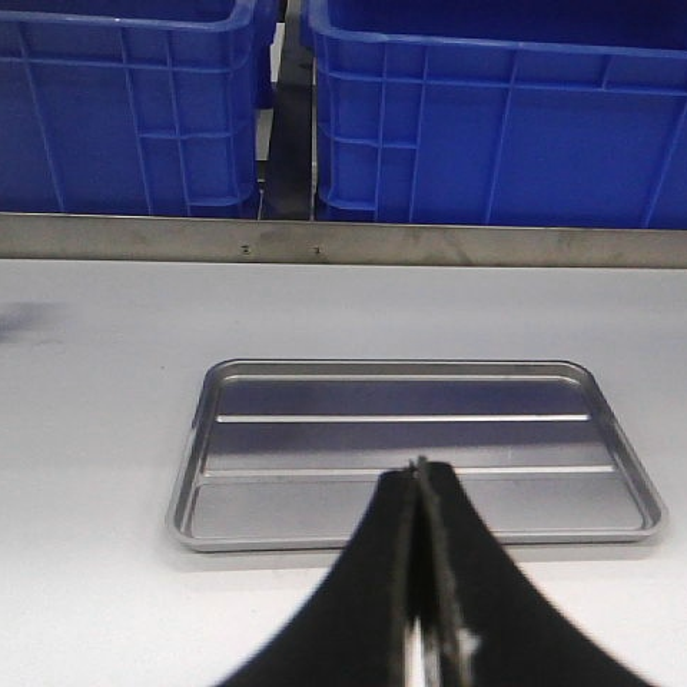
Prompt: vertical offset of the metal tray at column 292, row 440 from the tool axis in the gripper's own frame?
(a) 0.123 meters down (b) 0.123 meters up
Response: a

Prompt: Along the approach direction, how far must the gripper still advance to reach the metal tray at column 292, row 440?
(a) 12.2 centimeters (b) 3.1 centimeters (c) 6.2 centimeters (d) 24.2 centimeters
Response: d

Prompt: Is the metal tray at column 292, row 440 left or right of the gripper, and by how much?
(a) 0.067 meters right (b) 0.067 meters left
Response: b

